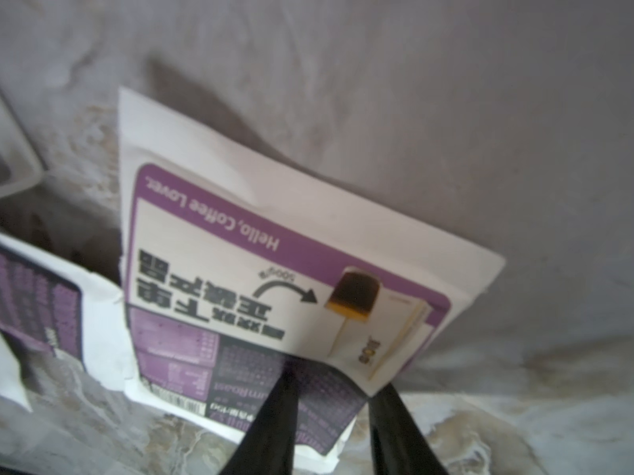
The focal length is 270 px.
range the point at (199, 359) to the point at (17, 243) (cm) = 6.1
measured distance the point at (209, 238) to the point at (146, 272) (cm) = 2.3
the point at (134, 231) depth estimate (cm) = 7.4
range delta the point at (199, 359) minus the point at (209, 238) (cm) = 2.2
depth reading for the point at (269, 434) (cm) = 6.8
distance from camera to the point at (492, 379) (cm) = 7.9
